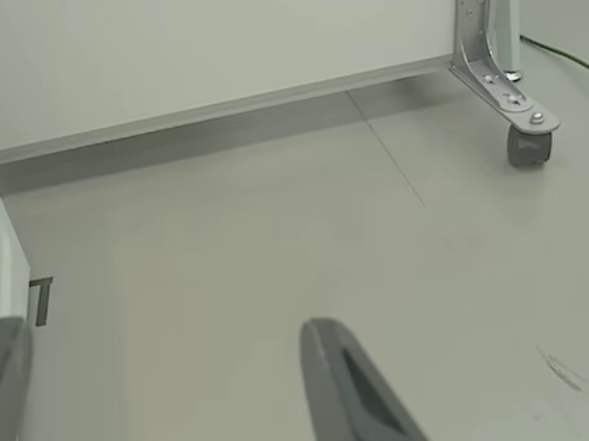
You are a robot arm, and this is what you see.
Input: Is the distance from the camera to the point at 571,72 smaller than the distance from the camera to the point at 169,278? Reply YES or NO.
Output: NO.
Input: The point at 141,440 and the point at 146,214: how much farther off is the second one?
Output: Estimated 30.1 cm.
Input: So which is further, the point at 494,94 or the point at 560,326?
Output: I think the point at 494,94.
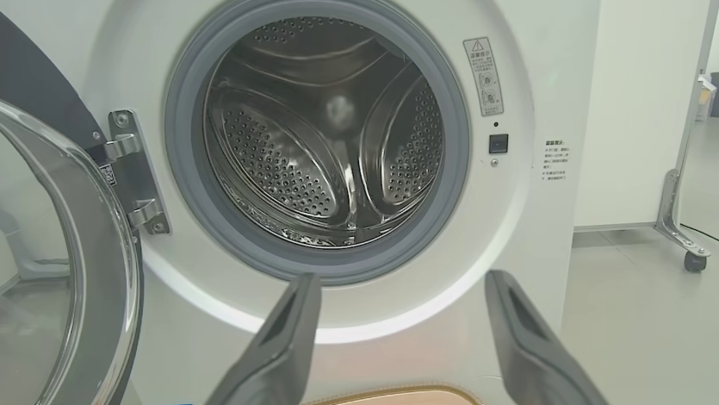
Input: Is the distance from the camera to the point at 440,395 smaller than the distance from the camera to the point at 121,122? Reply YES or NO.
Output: NO.
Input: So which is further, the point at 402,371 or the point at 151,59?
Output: I think the point at 402,371.
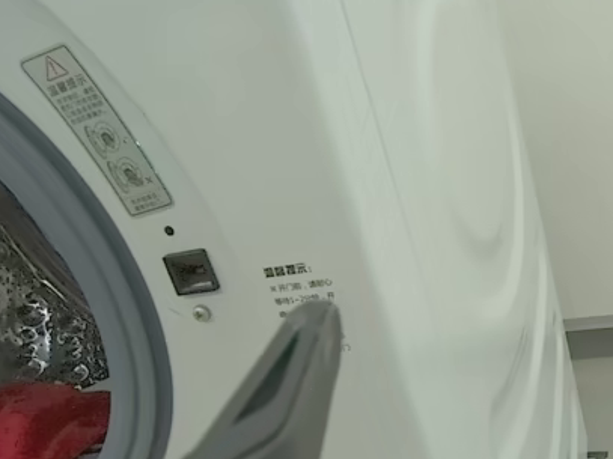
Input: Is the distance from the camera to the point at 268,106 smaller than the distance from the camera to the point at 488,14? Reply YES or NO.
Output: YES.
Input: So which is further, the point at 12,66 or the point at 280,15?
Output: I think the point at 12,66.
